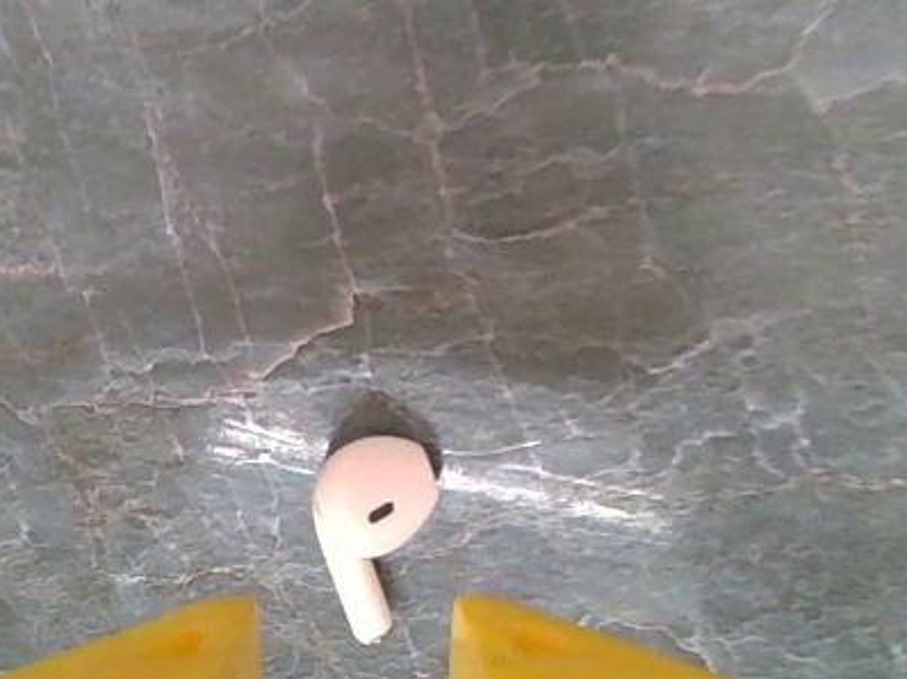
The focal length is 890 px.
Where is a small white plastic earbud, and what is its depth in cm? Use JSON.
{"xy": [377, 493], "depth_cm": 11.7}
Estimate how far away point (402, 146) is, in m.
0.108
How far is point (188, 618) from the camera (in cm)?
8.3
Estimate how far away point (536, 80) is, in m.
0.103
